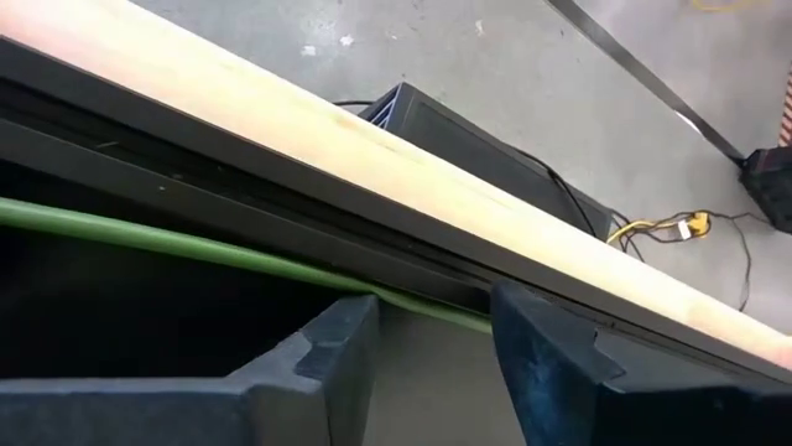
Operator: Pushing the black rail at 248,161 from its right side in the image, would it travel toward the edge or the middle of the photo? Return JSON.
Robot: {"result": "the edge"}
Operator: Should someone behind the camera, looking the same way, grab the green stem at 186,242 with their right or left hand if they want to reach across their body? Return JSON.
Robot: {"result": "right"}
